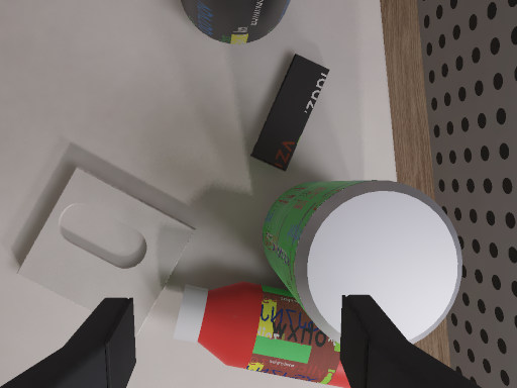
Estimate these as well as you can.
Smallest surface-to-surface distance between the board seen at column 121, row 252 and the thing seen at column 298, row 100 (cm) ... 5cm
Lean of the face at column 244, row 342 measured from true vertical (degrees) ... 83 degrees
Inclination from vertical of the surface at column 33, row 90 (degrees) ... 90 degrees
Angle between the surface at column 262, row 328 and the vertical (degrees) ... 76 degrees
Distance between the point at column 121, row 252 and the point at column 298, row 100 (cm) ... 14cm
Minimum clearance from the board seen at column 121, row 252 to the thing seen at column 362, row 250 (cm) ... 4cm
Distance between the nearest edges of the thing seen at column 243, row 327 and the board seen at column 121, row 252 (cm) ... 1cm
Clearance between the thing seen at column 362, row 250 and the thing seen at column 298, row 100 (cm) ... 1cm
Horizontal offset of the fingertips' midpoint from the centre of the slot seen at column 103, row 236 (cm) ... 7cm
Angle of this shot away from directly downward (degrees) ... 6 degrees
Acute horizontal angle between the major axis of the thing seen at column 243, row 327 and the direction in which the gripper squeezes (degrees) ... 13 degrees
